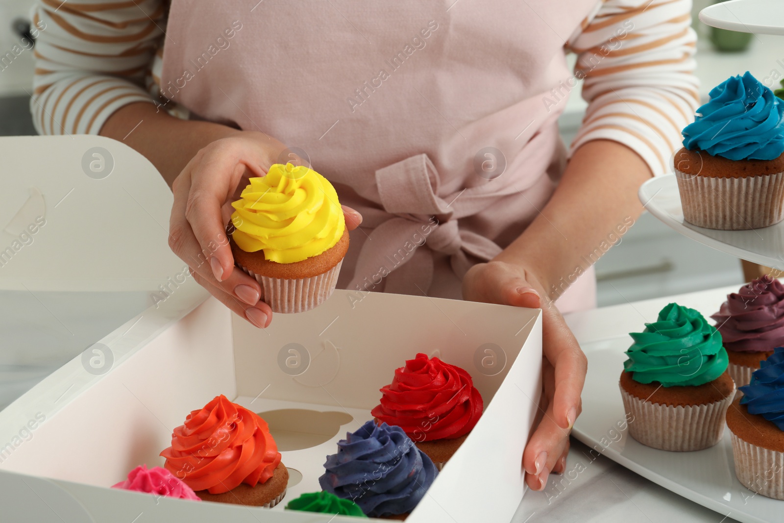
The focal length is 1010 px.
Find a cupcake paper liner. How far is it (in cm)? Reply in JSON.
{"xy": [676, 423], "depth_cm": 59.1}
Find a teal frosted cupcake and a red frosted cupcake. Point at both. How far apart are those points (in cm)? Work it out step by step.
Teal frosted cupcake: at (677, 382), depth ≈ 60.8 cm
Red frosted cupcake: at (228, 456), depth ≈ 55.5 cm
Offset across the image ≈ 26.3 cm
Depth offset = 60.8 − 55.5 = 5.3 cm
Straight-line distance = √(offset across the image² + depth offset²) = √(26.3² + 5.3²) = 26.8 cm
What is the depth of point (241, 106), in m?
0.712
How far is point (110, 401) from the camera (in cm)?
55.2
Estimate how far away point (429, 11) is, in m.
0.686
